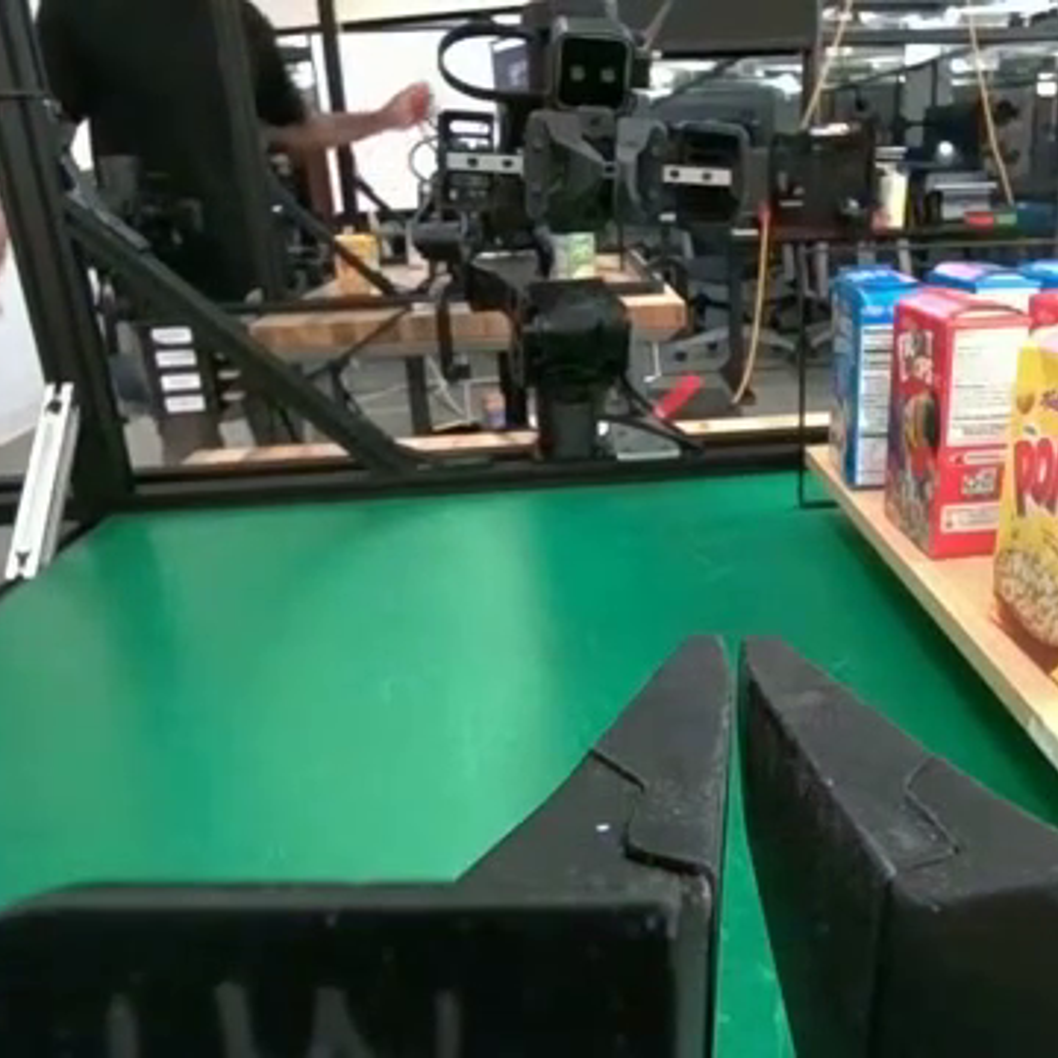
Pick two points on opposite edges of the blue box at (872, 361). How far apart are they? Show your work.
Actual size ≈ 12.7 cm
Edges: (870, 486), (874, 269)
Size in the image = sqrt((874 - 870)^2 + (486 - 269)^2) = 217 px
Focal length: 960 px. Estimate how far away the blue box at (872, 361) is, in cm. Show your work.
Depth = focal length * actual size / size in the image = 960 * 12.7 / 217 = 56.2 cm
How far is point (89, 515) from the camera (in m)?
0.745
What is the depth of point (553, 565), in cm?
59.8
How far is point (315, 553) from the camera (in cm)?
63.4
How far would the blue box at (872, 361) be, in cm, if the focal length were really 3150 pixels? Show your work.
Depth = focal length * actual size / size in the image = 3150 * 12.7 / 217 = 184.4 cm
